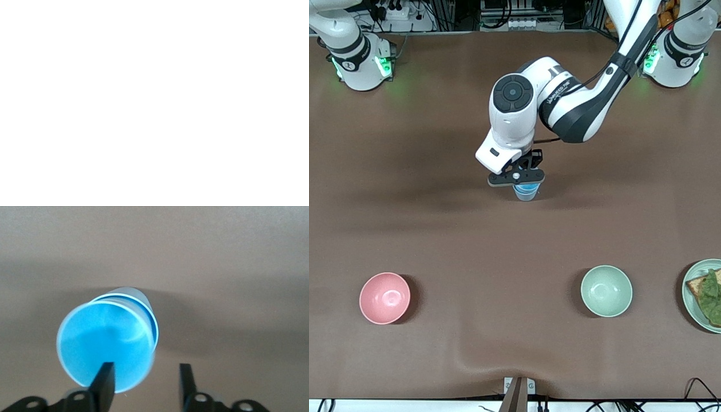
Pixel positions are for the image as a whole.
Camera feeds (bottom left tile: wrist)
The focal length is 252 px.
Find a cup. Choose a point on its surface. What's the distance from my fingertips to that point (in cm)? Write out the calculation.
Where the fingertips would meet: pixel (146, 385), depth ~ 16.4 cm
Cup: pixel (105, 344), depth ~ 27.4 cm
Ahead = object depth - fingertip depth = 27.4 - 16.4 = 11.0 cm
Right of the fingertips ~ -5.1 cm
Down from the fingertips ~ -0.4 cm
Straight-line distance = sqrt(ahead**2 + right**2 + down**2) = sqrt(11.0**2 + (-5.1)**2 + (-0.4)**2) = 12.1 cm
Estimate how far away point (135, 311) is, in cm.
22.2
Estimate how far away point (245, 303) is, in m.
0.311
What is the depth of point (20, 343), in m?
0.320
